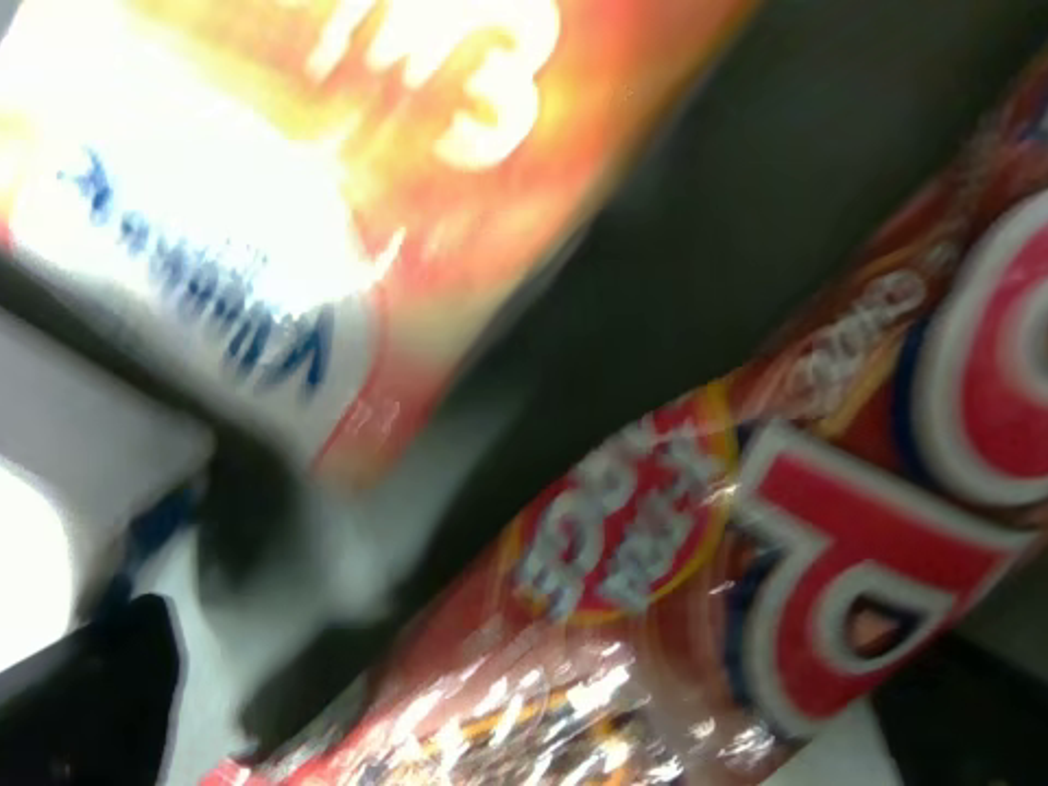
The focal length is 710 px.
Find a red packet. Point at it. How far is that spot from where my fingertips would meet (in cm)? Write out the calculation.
Where the fingertips would meet: pixel (530, 645), depth: about 9.5 cm
Red packet: pixel (767, 542), depth: about 7.4 cm
Forward = object depth - fingertip depth = 7.4 - 9.5 = -2.1 cm
Right of the fingertips: about 2.5 cm
Down from the fingertips: about -1.8 cm
Distance = sqrt(forward^2 + right^2 + down^2) = sqrt((-2.1)^2 + 2.5^2 + (-1.8)^2) = 3.7 cm
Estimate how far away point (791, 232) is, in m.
0.08
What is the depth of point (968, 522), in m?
0.07
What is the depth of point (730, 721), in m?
0.08
